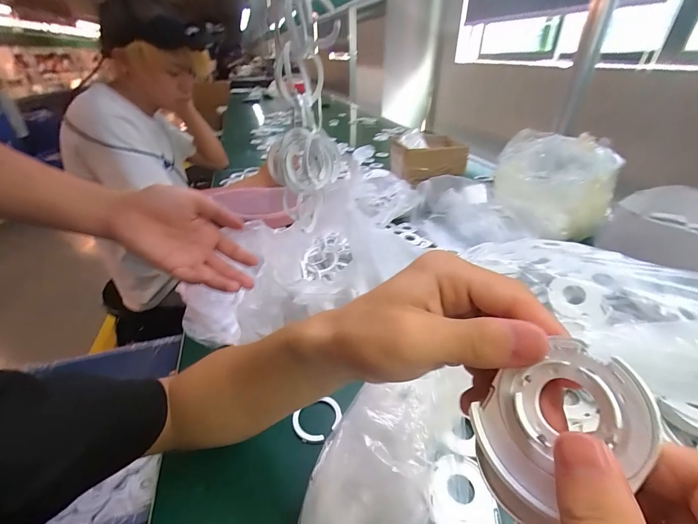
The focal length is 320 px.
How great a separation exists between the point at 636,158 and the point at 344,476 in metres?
1.98

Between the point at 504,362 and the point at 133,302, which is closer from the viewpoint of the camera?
the point at 504,362

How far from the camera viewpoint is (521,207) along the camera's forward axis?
0.64 meters

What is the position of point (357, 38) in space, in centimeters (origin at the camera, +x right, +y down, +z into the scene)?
(5.8, -146.9, 213.3)

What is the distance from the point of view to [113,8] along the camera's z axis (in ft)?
2.09

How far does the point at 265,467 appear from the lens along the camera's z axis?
309mm

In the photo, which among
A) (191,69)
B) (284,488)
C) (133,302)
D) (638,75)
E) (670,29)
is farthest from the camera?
(638,75)

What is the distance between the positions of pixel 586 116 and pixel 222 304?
158.3 centimetres

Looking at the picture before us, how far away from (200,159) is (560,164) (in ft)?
3.25

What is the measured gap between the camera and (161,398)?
0.28 metres

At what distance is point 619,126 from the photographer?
1381mm

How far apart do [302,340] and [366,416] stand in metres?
0.13

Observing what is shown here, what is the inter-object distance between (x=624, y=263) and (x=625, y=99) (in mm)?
1315

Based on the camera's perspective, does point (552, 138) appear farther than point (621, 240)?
Yes

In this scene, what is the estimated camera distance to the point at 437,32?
201.8 cm

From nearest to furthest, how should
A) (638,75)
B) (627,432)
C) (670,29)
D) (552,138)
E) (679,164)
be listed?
(627,432) < (552,138) < (670,29) < (638,75) < (679,164)

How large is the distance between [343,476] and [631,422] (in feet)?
0.71

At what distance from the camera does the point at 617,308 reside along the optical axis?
14.77 inches

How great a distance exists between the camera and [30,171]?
33.2 centimetres

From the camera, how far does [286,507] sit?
28.1 centimetres

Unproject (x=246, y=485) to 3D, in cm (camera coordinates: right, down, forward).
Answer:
(-9.4, 20.5, 29.8)

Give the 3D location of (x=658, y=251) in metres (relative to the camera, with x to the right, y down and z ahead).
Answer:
(0.451, -0.016, 0.474)

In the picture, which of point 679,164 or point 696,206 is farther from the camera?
point 679,164
